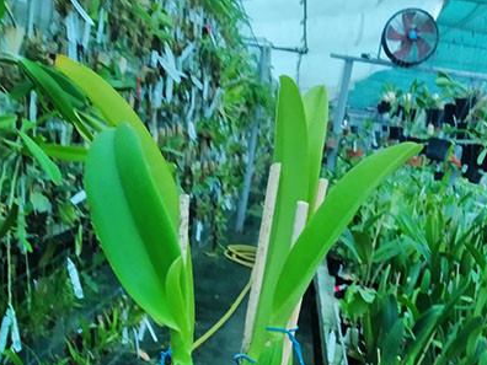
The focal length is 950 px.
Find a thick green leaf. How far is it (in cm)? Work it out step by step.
Position in the image: (284, 200)
Endpoints: (255, 355), (292, 80)
Span in the image = sqrt((292 - 255)**2 + (355 - 80)**2) = 277 px
Physical span ~ 12.7 cm
Distance = focal length * physical span / span in the image = 950 * 12.7 / 277 = 43.6 cm
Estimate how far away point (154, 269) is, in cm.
40.6
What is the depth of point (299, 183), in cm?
43.3
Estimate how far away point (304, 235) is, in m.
0.408
